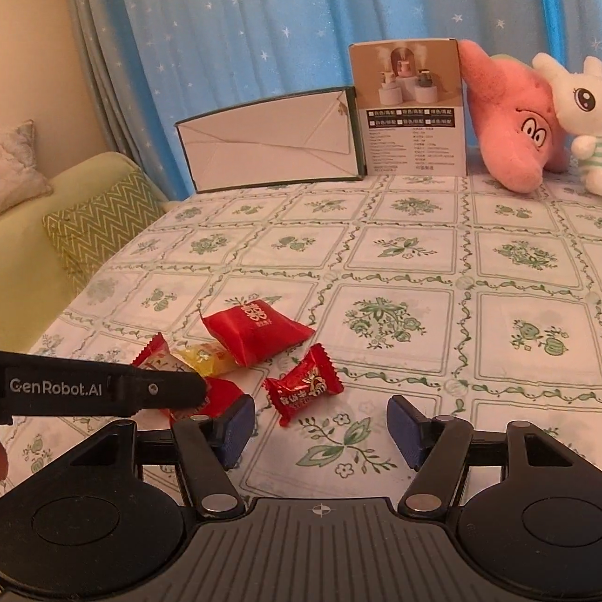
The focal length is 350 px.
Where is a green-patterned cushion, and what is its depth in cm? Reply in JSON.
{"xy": [87, 233], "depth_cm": 91.5}
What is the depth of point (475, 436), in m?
0.08
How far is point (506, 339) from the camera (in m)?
0.19
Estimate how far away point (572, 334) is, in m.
0.18
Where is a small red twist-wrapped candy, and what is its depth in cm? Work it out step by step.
Position in the image: (312, 378)
Edges: (272, 403), (332, 365)
Apparent span = √((332 - 272)² + (403 - 365)²) = 71 px
True span ≈ 3.7 cm
Depth = focal length × true span / apparent span = 350 × 3.7 / 71 = 18.2 cm
